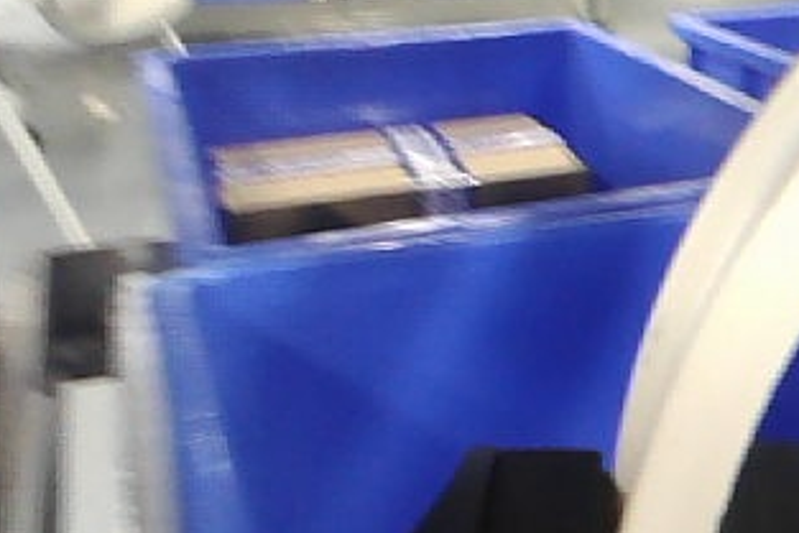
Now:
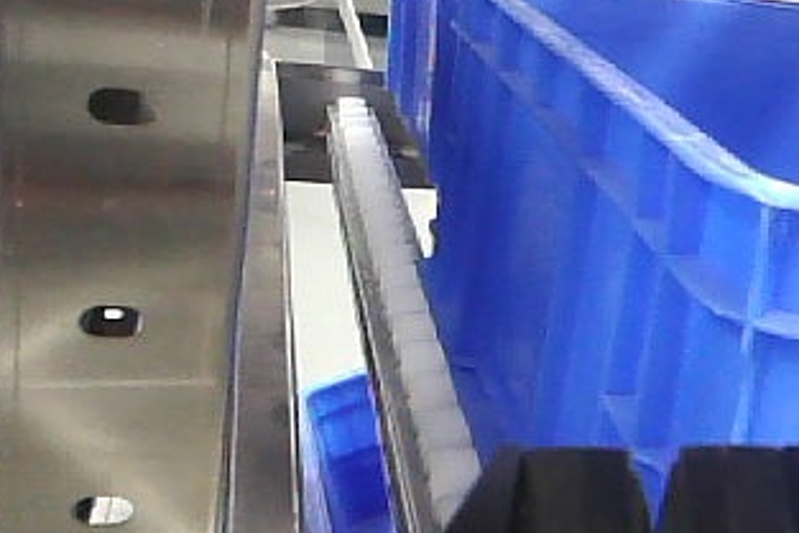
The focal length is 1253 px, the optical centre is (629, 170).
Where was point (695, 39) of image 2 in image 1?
[507, 277]
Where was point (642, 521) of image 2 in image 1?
on the gripper
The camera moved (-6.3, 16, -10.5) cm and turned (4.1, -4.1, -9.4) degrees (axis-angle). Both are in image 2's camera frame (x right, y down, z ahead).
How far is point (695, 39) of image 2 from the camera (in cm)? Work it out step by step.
In image 1: (507, 277)
Lens distortion: small
With the camera's turn undone = (507, 277) rotated by (-4.1, 4.1, 9.4) degrees = (573, 353)
Disparity in y = 353 - 39 = 314 px
Pixels from centre = 353 - 170 = 183 px
Depth = (focal length * move down - pixels from centre * move ahead) / disparity = (1253 * 16 - 183 * (-10.5)) / 314 = (20048 - (-1921.5)) / 314 = 21969.5 / 314 = 70.0 cm
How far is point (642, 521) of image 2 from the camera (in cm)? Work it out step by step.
In image 1: it moves with the camera, so can't triangulate
Depth ~ 10.0 cm
